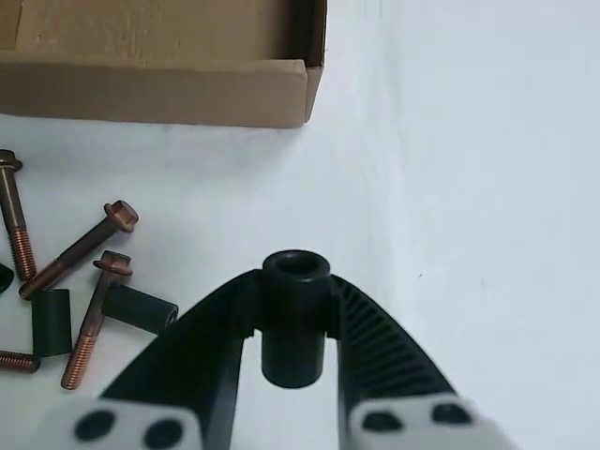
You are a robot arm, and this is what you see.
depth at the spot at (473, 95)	0.279 m.
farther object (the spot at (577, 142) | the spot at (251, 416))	The spot at (577, 142).
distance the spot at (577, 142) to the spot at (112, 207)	0.290 m.
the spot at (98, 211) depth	0.246 m.
